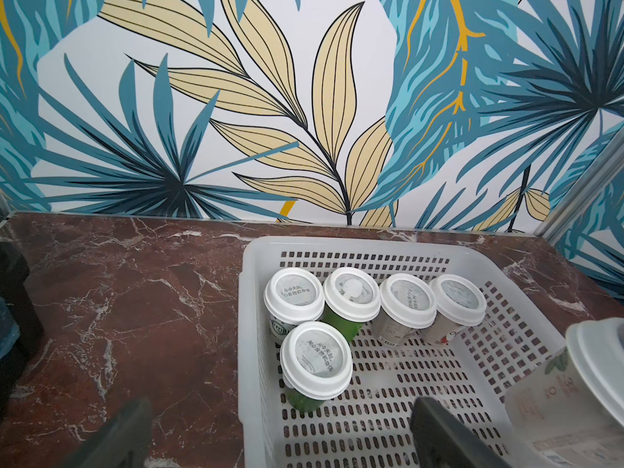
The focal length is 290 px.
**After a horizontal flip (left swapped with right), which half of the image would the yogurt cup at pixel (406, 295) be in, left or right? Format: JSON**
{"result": "left"}

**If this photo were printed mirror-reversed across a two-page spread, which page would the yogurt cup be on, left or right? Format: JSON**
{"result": "left"}

